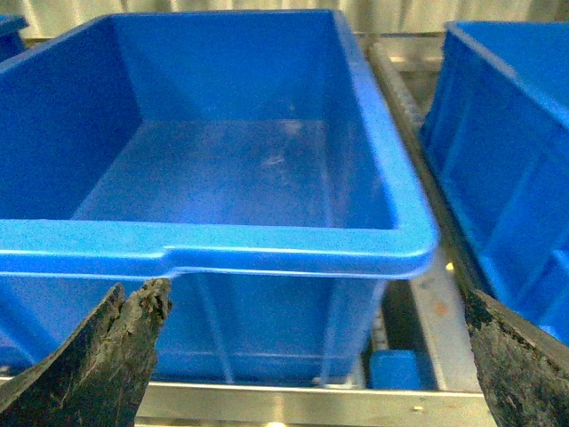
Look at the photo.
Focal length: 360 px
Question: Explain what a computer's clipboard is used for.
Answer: It temporarily holds copied or cut data so that it can be pasted elsewhere.

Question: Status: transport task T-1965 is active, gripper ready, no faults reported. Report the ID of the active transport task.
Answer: The active transport task is T-1965.

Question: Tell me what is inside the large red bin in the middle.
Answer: The bin is blue, and it looks empty.

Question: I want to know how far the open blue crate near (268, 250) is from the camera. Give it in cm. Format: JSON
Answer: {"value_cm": 14.6}

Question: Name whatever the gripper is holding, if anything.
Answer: Nothing, it's empty.

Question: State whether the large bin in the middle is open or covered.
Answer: The large bin in the middle is open at the top.

